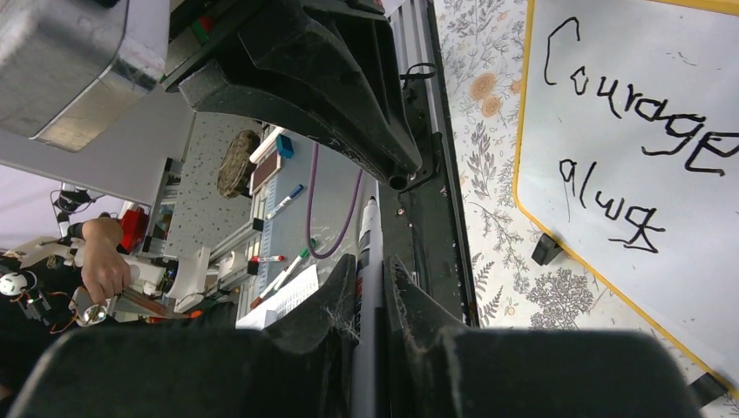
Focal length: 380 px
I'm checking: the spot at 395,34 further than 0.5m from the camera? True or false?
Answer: True
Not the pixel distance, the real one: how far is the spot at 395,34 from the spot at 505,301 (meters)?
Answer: Close to 0.541m.
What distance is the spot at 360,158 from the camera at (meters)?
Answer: Close to 0.195m.
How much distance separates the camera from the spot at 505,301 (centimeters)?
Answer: 39.1cm, roughly.
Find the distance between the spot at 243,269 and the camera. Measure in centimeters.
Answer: Roughly 84.3cm from the viewpoint.
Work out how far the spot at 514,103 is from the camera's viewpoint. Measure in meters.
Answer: Approximately 0.458m.
